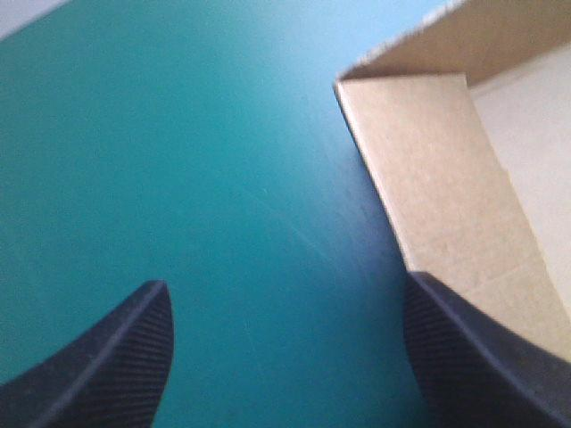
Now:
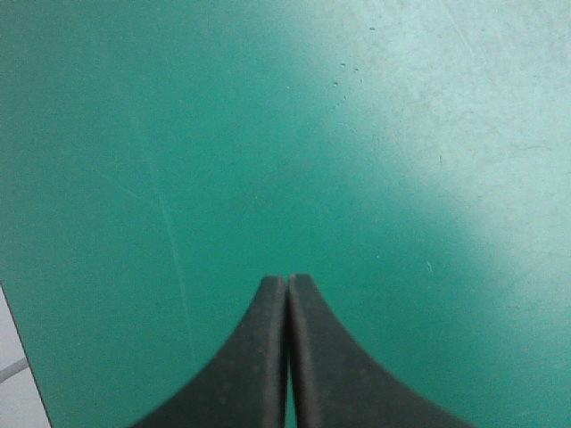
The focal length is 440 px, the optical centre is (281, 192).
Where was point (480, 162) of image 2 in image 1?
out of view
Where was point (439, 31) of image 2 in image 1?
out of view
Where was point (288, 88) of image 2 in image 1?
out of view
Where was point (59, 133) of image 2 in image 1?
out of view
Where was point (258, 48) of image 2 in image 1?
out of view
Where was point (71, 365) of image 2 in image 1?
out of view
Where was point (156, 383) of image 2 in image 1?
out of view
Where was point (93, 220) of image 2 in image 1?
out of view
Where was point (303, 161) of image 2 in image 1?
out of view
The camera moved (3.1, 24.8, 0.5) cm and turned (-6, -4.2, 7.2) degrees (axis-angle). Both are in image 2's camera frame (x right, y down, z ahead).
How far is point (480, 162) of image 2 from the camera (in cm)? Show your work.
In image 1: out of view, so can't triangulate
Estimated depth ≈ 27.3 cm
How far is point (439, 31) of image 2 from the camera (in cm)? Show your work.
In image 1: out of view, so can't triangulate
Estimated depth ≈ 28.1 cm
